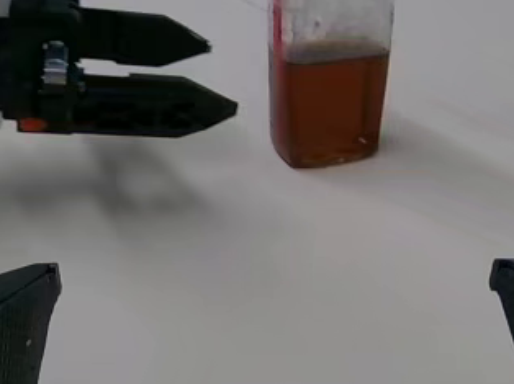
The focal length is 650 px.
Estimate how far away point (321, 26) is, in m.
0.320
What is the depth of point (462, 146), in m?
0.377
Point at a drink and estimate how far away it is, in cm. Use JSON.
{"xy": [328, 84], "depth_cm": 33.6}
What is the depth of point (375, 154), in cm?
37.6
